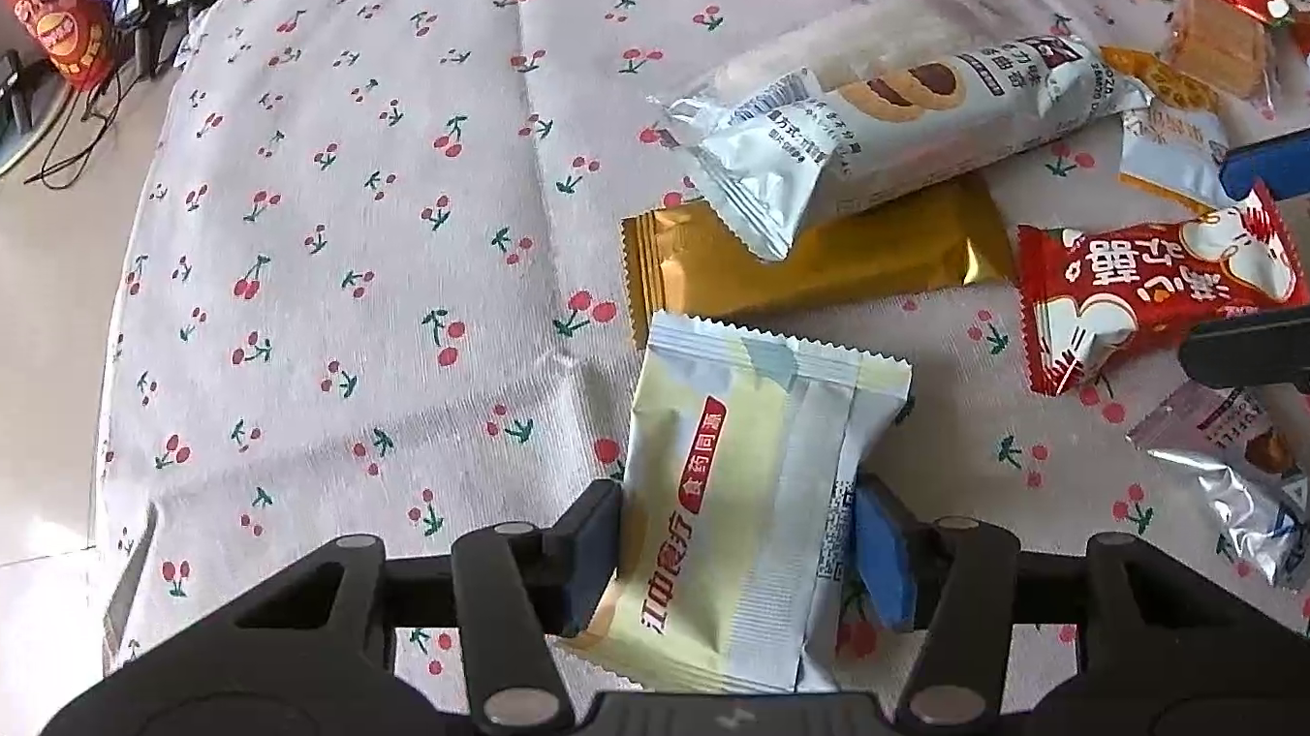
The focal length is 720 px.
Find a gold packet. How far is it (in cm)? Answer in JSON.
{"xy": [816, 260], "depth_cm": 18.3}
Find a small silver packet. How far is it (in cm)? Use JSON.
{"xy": [1233, 483], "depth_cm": 14.1}
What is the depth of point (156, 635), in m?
0.155
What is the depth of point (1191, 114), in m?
0.197
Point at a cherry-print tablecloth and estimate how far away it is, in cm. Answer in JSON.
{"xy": [353, 211], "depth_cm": 22.2}
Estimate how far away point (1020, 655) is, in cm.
14.3
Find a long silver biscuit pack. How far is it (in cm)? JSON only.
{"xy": [895, 116], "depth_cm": 17.0}
